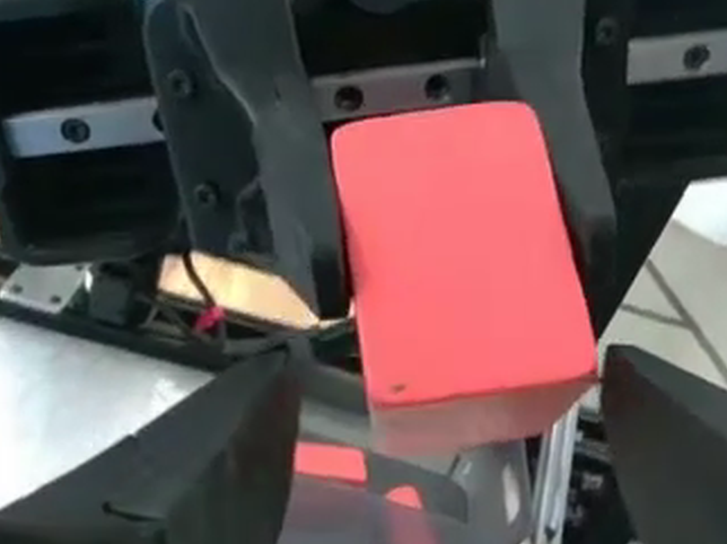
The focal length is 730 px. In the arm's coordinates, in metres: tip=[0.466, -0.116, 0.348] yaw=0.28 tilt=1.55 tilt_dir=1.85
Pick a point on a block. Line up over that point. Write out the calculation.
Block: pixel (463, 262)
Spot straight below the gripper: (455, 373)
Gap right in the picture ≈ -0.009 m
Gap up in the picture ≈ -0.010 m, ignoring height (the point only appears above the landing spot because of the viewpoint)
Picture right, in the arm's axes = (cos(yaw), sin(yaw)) = (cos(0.28), sin(0.28)) = (0.961, 0.276)
Picture up, in the arm's axes = (-sin(yaw), cos(yaw)) = (-0.276, 0.961)
Move = gap right × picture right + gap up × picture up = -0.009 × (0.961, 0.276) + (-0.010) × (-0.276, 0.961) = (-0.006, -0.012) m
Goal = tip + move = (0.466, -0.116) + (-0.006, -0.012) = (0.460, -0.128) m
Distance to move = √((-0.006)² + (-0.012)²) = 0.013 m
Lined up before the move (within 0.02 m)? 0.013 < 0.02, so yes
